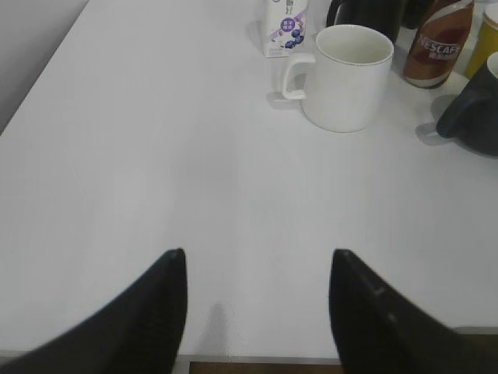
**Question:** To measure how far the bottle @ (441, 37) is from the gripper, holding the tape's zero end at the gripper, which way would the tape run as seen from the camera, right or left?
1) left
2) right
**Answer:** 2)

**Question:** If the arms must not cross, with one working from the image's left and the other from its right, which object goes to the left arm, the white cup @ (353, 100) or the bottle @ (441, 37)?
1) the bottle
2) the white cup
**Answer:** 2)

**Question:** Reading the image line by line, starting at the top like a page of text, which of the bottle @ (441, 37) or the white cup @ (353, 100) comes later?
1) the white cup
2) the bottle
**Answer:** 1)

